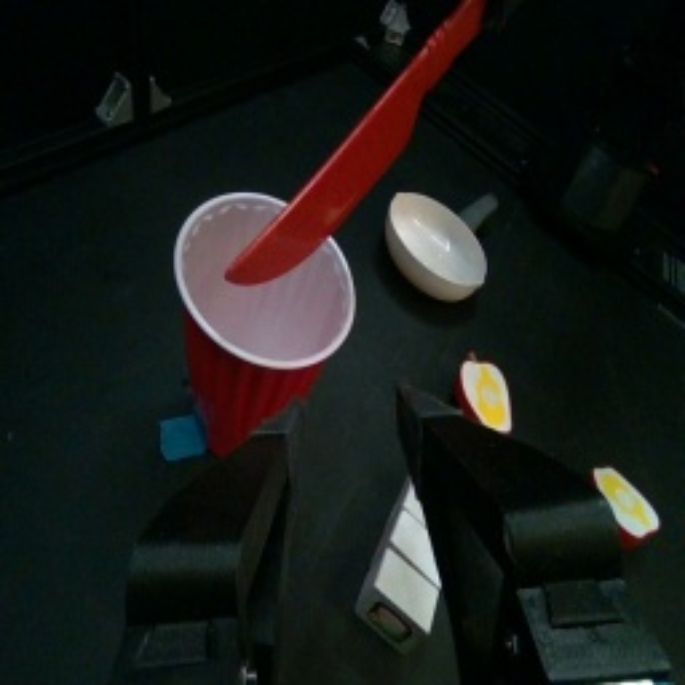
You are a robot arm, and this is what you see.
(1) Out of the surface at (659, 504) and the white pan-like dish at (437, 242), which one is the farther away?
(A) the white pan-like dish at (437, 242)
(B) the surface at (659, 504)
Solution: A
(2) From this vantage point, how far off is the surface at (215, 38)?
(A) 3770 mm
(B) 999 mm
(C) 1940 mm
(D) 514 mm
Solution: D
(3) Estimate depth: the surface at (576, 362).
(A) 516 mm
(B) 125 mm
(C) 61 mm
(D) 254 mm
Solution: A
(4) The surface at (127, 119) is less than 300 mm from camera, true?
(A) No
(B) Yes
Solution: A
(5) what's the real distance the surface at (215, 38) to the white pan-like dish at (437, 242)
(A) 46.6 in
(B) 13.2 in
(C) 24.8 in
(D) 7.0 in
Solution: B
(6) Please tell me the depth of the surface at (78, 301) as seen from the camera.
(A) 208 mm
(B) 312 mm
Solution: B
